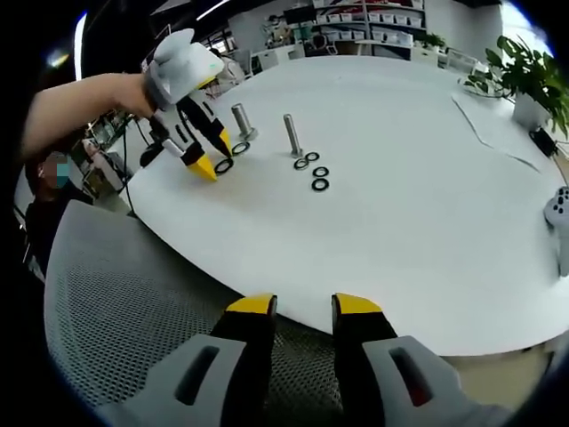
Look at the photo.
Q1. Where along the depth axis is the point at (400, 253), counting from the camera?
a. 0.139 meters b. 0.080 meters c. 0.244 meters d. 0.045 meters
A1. a.

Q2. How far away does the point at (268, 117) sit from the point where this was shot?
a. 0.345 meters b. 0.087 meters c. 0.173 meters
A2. a.

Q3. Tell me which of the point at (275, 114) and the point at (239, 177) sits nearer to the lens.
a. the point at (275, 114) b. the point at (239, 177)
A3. b.

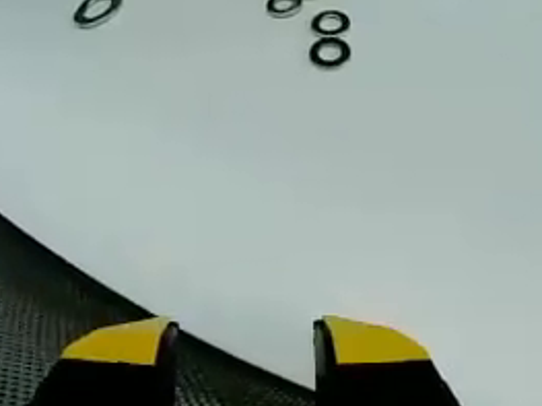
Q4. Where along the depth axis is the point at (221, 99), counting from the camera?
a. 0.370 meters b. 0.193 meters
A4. b.

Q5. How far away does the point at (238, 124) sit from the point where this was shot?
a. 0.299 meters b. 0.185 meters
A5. b.

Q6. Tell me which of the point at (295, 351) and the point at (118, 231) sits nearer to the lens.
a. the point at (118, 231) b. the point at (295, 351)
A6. b.

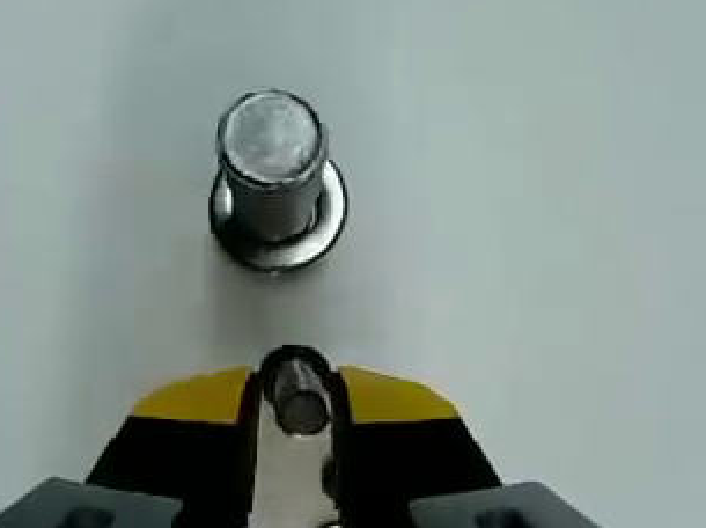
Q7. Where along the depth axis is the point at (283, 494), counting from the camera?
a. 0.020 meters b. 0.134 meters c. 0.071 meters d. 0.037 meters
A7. b.

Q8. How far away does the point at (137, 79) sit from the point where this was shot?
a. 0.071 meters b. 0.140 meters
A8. b.

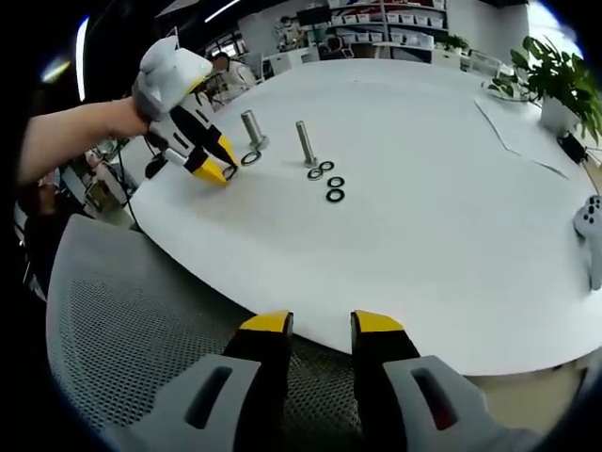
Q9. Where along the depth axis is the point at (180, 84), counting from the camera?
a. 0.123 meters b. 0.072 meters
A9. a.

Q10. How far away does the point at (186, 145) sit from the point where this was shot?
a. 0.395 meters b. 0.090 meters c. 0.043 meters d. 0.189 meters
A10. d.

